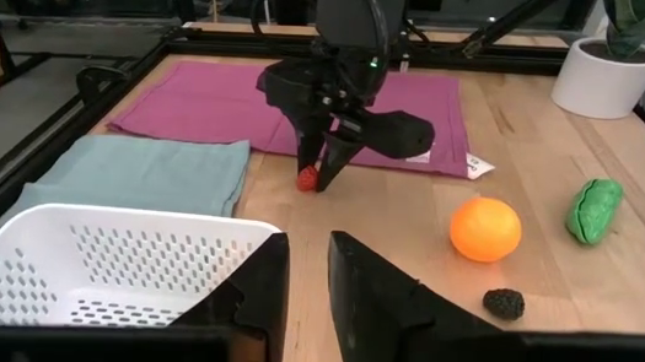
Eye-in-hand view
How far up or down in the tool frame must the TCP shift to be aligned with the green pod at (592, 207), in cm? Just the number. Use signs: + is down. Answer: +8.7
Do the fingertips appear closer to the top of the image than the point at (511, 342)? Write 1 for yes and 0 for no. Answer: 1
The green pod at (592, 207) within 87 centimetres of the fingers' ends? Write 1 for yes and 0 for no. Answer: 1
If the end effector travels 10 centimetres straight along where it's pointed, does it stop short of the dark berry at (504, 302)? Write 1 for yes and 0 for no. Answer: 1
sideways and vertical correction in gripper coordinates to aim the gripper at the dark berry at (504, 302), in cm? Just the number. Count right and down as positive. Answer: +16.0, +12.8
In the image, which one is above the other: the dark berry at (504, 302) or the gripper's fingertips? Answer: the gripper's fingertips
